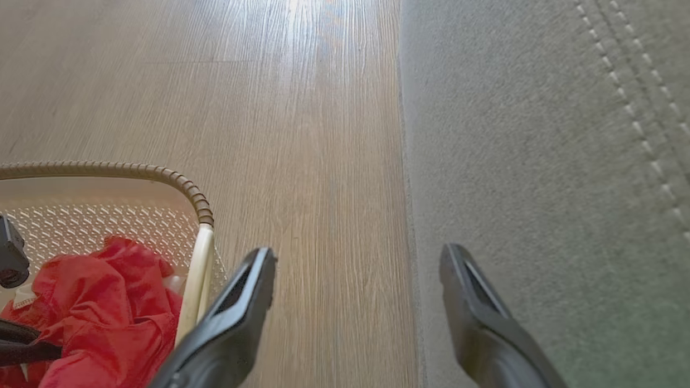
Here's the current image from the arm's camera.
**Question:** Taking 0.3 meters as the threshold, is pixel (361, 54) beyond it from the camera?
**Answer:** yes

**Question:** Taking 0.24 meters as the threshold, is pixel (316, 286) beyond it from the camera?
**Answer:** yes

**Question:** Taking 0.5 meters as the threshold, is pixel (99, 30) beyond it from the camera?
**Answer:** yes

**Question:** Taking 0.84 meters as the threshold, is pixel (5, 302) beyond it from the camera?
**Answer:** no

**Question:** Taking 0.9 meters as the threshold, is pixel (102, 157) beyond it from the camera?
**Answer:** no

